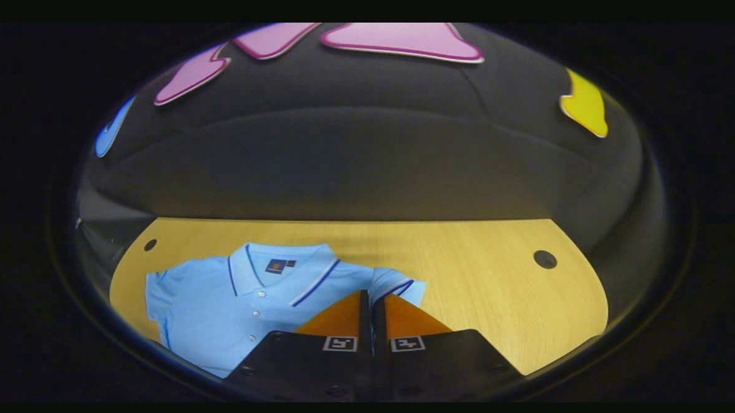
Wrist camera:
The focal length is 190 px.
From the lens, the point at (x=305, y=110) is about 16.4cm away.
The Euclidean distance from the point at (x=271, y=124) to the point at (x=392, y=214) measures 24.5cm.
Looking through the camera, the point at (x=271, y=124) is about 17.3cm away.
The point at (x=226, y=159) appears at a camera distance of 20.5cm.
Going straight from the point at (x=373, y=242) to the point at (x=472, y=243) covers 18.0cm.
In the depth comparison of the point at (x=472, y=243) and the point at (x=433, y=336), the closer one is the point at (x=433, y=336).
